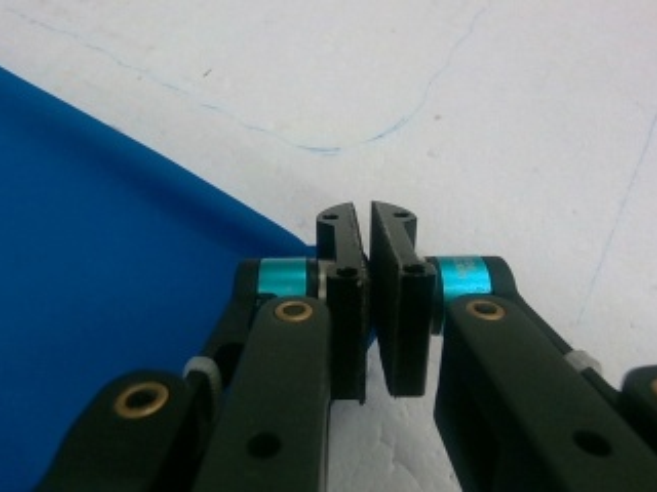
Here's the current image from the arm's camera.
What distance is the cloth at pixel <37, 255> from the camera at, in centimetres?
~12.8 cm

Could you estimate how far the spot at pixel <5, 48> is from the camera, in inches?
~6.9 in

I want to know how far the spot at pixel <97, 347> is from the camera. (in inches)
~4.6 in

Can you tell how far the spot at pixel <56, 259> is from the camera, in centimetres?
~12.7 cm

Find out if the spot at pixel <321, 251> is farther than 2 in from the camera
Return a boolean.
true

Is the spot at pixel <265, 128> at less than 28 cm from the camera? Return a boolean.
true

